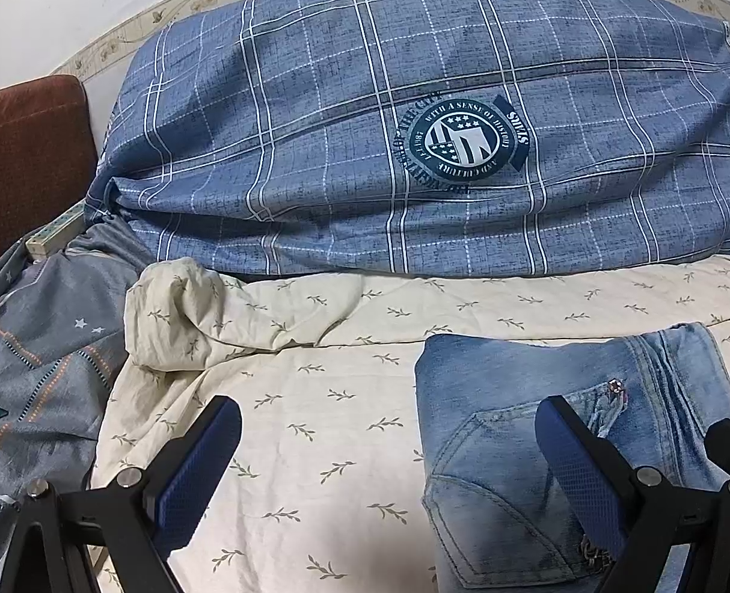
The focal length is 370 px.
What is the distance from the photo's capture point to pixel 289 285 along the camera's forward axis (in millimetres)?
442

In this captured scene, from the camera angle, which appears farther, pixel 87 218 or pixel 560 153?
pixel 87 218

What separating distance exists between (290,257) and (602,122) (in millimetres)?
431

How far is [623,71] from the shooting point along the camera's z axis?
1.103ft

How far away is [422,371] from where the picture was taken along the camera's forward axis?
247 mm

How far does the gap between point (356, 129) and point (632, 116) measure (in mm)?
365

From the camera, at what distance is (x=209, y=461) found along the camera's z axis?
3.17 inches

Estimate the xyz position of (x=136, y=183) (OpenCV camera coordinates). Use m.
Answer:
(-0.310, -0.152, 0.413)

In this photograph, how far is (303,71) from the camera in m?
0.403

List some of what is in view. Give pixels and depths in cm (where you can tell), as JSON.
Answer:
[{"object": "round navy crest", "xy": [448, 135], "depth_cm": 39.3}, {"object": "grey star-patterned cover", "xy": [15, 364]}]

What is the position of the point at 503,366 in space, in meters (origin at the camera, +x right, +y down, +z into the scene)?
(0.088, 0.045, 0.221)

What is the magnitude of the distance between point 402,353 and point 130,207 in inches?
15.94

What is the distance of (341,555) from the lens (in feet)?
0.611

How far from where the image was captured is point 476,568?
12.8cm

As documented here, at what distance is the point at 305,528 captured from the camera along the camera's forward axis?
20.5 cm

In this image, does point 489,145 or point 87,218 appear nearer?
point 489,145

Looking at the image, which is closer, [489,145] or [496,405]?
[496,405]

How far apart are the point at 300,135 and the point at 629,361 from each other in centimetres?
42.6
